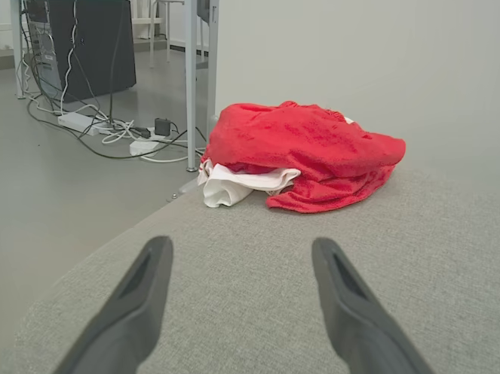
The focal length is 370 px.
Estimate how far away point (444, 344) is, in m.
0.231
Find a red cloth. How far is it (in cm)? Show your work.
Position in the image: (289, 135)
Edges: (212, 130), (382, 185)
Size in pixels = sqrt((382 - 212)**2 + (185 - 130)**2) = 179 px
Physical size ~ 19.9 cm
Distance = focal length * physical size / size in pixels = 370 * 19.9 / 179 = 41.1 cm
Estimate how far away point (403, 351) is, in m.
0.067
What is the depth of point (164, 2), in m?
2.622
